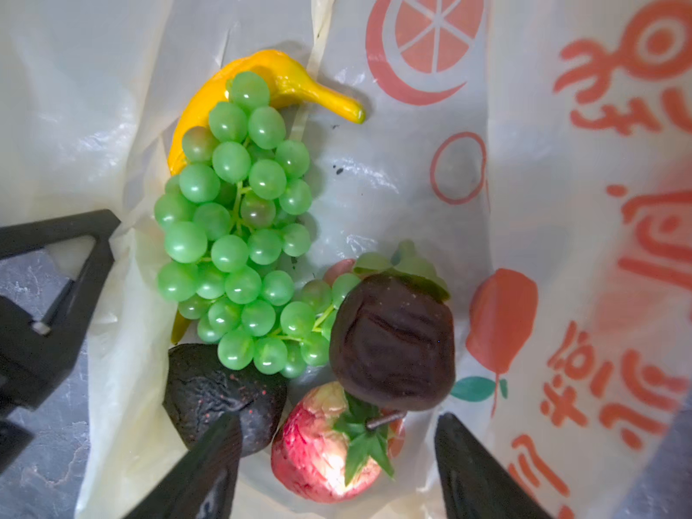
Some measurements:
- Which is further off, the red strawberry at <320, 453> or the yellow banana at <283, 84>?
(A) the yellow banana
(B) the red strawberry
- A
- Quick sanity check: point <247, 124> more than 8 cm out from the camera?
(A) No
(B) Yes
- B
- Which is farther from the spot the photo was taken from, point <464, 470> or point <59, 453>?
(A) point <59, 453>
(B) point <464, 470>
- A
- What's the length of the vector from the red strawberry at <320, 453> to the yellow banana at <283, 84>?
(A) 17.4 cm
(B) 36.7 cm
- A
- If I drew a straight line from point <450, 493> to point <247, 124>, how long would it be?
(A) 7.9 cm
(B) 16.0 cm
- B
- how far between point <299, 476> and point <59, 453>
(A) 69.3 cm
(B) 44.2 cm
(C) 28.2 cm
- C
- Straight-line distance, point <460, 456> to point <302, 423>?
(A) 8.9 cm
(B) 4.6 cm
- A
